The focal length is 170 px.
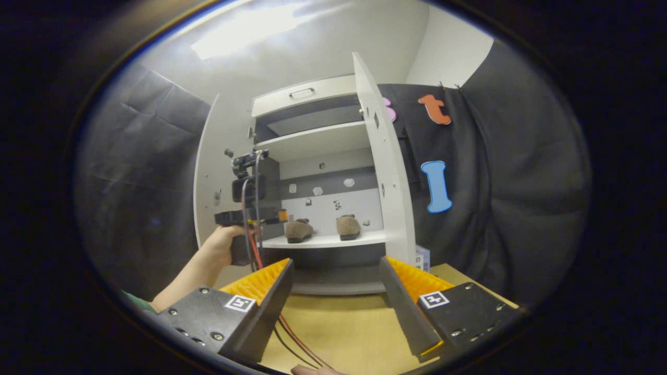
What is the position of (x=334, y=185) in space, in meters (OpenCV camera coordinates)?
(0.003, -0.033, 0.833)

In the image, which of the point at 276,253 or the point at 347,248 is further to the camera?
the point at 347,248

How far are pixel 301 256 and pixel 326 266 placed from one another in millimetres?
147

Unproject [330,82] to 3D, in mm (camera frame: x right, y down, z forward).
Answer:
(-19, -573, 620)

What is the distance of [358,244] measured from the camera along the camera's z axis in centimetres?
50.5

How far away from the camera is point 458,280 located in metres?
0.529

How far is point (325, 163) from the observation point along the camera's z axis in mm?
858

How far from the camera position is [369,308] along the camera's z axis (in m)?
0.454

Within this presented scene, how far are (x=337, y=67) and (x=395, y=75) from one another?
811 millimetres

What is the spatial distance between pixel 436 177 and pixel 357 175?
46.3 cm

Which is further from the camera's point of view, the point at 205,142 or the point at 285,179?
the point at 285,179

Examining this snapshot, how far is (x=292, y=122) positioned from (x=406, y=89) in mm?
839

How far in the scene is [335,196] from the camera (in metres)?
0.824

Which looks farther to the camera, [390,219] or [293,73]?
[293,73]

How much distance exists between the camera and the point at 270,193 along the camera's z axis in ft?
2.526

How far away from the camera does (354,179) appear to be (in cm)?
81.8

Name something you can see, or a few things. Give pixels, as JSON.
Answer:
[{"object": "wooden floor", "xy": [344, 328]}]

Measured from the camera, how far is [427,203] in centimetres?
81.9
